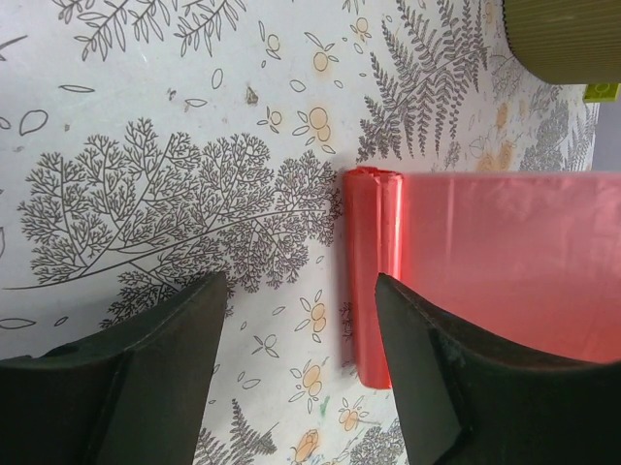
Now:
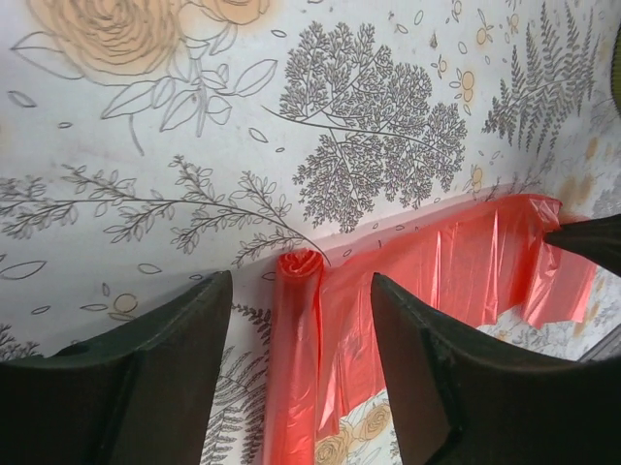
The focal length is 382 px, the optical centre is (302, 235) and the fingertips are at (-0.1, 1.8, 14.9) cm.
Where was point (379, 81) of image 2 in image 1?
[185, 177]
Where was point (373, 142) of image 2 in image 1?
[203, 246]
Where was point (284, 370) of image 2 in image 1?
out of view
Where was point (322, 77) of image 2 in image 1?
[91, 213]
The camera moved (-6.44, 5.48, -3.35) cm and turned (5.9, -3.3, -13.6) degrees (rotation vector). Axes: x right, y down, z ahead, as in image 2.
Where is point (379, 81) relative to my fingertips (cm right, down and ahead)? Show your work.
In image 1: (185, 177)
Lens distortion: small
With the camera's turn undone = (185, 177) rotated by (-5.9, 3.3, 13.6) degrees = (222, 194)
Parallax in x = 222 - 379 = -157 px
Pixels from centre = 222 - 302 = -80 px
Depth = (focal length × move right - pixels from centre × move ahead) / parallax = (382 × (-6.44) - (-80) × (-3.35)) / (-157) = (-2460.08 - 268) / (-157) = -2728.08 / (-157) = 17.4 cm
Right of the camera = (x - centre x) × depth / focal length = (379 - 302) × 17.4 / 382 = 3.5 cm
Down from the camera = (y - centre y) × depth / focal length = (81 - 235) × 17.4 / 382 = -7.0 cm
From the fingertips = (right, down, depth) - fingertips = (3.5, -7.0, 17.4) - (-0.1, 1.8, 14.9) = (3.6, -8.8, 2.5) cm
Between the fingers? no
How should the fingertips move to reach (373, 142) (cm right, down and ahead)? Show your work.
In image 1: (203, 246)
Lens distortion: small
With the camera's turn undone = (203, 246) rotated by (-5.9, 3.3, 13.6) degrees = (221, 264)
Parallax in x = 221 - 373 = -152 px
Pixels from centre = 221 - 302 = -81 px
Depth = (focal length × move right - pixels from centre × move ahead) / parallax = (382 × (-6.44) - (-81) × (-3.35)) / (-152) = (-2460.08 - 271.35) / (-152) = -2731.43 / (-152) = 18.0 cm
Right of the camera = (x - centre x) × depth / focal length = (373 - 302) × 18.0 / 382 = 3.3 cm
Down from the camera = (y - centre y) × depth / focal length = (142 - 235) × 18.0 / 382 = -4.4 cm
From the fingertips = (right, down, depth) - fingertips = (3.3, -4.4, 18.0) - (-0.1, 1.8, 14.9) = (3.4, -6.2, 3.1) cm
Between the fingers? no
